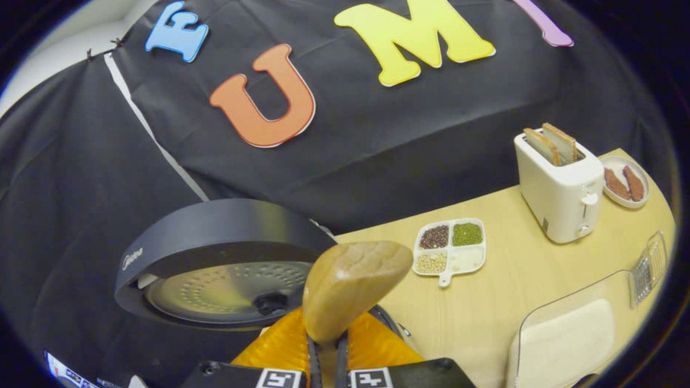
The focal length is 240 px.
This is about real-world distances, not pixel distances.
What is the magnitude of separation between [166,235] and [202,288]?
0.339ft

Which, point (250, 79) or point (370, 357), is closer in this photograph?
point (370, 357)

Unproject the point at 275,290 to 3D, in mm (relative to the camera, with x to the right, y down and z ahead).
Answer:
(-71, 113, 220)

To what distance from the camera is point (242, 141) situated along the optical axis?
708 mm

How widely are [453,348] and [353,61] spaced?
760 mm

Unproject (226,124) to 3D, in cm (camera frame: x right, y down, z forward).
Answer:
(-38.2, -26.8, 68.4)

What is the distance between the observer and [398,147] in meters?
0.652

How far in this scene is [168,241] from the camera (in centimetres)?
10.2

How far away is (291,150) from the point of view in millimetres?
704

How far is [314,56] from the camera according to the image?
0.556 meters

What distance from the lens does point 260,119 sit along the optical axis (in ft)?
2.189

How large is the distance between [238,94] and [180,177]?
358mm

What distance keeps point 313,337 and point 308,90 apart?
2.181 feet

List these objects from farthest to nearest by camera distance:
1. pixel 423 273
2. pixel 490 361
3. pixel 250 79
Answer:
1. pixel 250 79
2. pixel 423 273
3. pixel 490 361

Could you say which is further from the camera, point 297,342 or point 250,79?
point 250,79

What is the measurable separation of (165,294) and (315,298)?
0.162 m

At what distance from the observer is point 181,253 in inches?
3.88

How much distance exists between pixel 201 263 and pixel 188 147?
815 millimetres

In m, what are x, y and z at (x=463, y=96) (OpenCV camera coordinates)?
(0.328, -0.305, 0.541)

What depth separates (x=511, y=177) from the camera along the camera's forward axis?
0.616m

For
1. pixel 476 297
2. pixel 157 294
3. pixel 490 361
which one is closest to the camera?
pixel 157 294

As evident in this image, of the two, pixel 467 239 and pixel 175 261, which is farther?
pixel 467 239

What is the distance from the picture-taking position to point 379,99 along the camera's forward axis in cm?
59.6
